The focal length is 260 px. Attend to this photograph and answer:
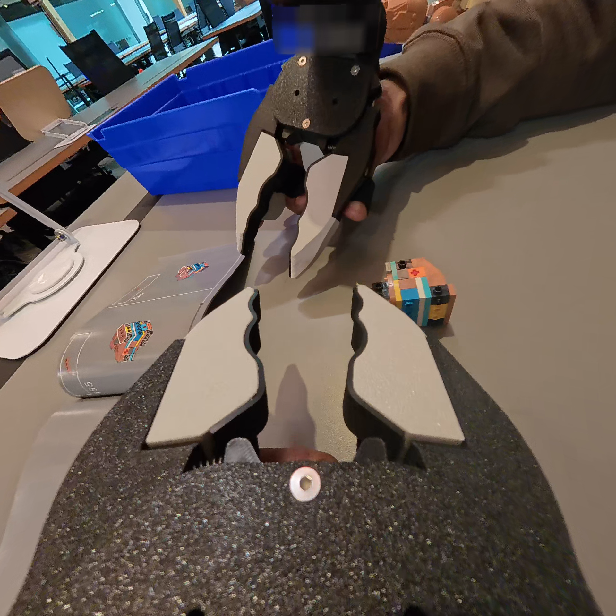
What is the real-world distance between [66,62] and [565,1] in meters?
7.20

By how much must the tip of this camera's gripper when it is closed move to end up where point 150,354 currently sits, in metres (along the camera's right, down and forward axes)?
(-0.108, 0.041, 0.035)

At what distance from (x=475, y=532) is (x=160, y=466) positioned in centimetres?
6.2

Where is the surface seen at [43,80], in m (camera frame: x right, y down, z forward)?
(-1.363, -1.174, 1.333)

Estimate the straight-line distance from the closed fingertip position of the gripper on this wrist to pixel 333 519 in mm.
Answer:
109

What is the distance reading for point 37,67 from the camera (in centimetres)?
129.3

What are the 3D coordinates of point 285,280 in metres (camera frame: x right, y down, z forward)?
(-0.020, -0.025, 0.235)

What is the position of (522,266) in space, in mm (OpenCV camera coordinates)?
(148, -29, 178)

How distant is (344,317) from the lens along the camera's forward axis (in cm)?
19.5

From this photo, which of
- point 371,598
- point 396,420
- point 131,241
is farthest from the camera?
point 131,241

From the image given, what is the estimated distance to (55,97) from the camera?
1.41 m

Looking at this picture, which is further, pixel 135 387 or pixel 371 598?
pixel 135 387

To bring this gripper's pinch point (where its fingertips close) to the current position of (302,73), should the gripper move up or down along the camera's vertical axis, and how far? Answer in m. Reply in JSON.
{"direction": "up", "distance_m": 0.152}

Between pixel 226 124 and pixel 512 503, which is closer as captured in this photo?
pixel 512 503

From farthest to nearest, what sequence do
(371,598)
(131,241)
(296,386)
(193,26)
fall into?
(193,26) → (131,241) → (296,386) → (371,598)

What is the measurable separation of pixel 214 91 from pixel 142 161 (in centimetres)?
19.4

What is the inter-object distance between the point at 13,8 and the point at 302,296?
7.90m

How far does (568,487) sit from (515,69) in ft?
0.99

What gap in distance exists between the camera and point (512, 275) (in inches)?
6.97

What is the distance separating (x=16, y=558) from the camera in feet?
0.50

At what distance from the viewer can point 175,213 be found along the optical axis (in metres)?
0.38

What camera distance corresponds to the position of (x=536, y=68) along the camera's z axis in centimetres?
21.7

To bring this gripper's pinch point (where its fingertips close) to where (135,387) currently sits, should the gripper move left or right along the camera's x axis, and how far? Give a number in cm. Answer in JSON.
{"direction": "left", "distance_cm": 4.9}

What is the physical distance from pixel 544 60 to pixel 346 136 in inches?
7.67

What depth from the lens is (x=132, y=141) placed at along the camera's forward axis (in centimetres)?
34.0

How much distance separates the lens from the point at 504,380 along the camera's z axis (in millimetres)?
143

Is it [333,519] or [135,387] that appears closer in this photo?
[333,519]
